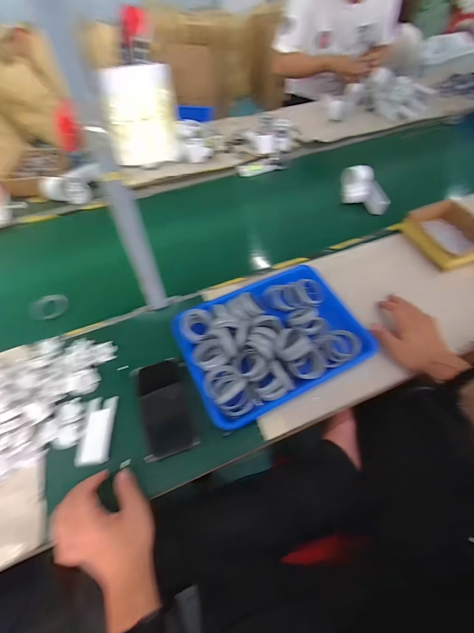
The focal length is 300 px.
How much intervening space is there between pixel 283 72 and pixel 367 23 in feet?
1.59

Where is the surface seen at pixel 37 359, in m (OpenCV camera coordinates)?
(-0.378, 0.081, 0.559)

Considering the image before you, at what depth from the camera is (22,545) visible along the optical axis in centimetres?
40.9

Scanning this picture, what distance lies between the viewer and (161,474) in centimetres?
48.0

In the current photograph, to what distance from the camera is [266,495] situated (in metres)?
0.63

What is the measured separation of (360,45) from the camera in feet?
5.43

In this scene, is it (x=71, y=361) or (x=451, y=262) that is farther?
(x=451, y=262)

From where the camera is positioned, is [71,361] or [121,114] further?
[71,361]

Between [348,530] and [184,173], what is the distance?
1.06 metres

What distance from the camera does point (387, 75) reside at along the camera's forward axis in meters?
1.28

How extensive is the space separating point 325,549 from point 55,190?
3.556 ft

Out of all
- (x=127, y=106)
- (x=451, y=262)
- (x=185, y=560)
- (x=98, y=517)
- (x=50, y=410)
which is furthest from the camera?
(x=451, y=262)

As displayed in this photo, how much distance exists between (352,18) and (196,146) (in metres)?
1.27

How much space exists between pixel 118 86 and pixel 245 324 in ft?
1.26

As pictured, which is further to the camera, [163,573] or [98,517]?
[163,573]

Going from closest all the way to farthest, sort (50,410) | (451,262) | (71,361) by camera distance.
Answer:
(50,410) < (71,361) < (451,262)

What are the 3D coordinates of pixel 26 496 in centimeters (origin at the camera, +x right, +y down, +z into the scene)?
(-31.2, 26.6, 43.7)

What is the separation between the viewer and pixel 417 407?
0.61 m

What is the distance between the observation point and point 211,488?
664mm

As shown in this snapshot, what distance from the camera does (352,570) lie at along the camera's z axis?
0.54m

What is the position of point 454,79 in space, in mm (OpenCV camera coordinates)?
(1086, -1180, 1475)

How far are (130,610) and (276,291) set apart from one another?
53.8 cm

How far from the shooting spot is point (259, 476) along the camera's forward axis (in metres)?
0.64
